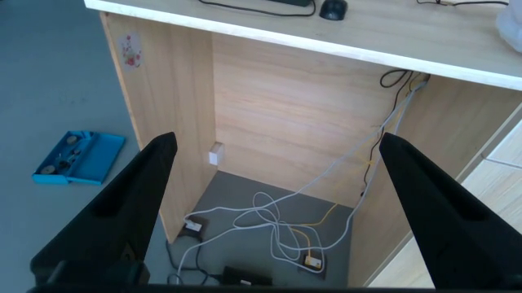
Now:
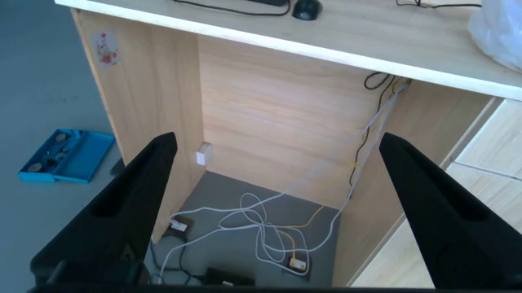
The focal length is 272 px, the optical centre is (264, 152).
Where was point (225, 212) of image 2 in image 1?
[239, 211]
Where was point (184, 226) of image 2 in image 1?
[199, 226]
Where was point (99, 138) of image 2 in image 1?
[110, 140]
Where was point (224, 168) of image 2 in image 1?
[236, 167]
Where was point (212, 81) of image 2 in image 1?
[226, 82]
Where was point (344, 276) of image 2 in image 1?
[361, 273]
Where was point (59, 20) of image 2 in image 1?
[65, 22]
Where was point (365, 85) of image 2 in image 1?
[381, 83]
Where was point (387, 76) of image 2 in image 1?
[404, 73]
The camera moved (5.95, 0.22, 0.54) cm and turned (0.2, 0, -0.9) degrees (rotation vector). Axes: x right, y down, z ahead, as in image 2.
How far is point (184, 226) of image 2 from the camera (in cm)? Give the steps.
Same point in image 1: (199, 226)
Lens distortion: small
Without the rotation = (199, 226) rotated by (-0.2, 0, 0.9) degrees = (198, 226)
Shift in x = 198 − 184 = 14 px
Pixels from centre = 198 − 264 = -66 px
Depth = (focal length × move right − pixels from centre × move ahead) ÷ shift = (272 × 5.95 − (-66) × 0.54) ÷ 14 = (1618.4 − (-35.64)) ÷ 14 = 1654.04 ÷ 14 = 118.1 cm
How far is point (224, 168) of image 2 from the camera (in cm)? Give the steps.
Same point in image 1: (236, 167)
Lens distortion: small
Without the rotation = (236, 167) rotated by (-0.2, 0, 0.9) degrees = (236, 168)
Shift in x = 236 − 224 = 12 px
Pixels from centre = 236 − 264 = -28 px
Depth = (focal length × move right − pixels from centre × move ahead) ÷ shift = (272 × 5.95 − (-28) × 0.54) ÷ 12 = (1618.4 − (-15.12)) ÷ 12 = 1633.52 ÷ 12 = 136.1 cm
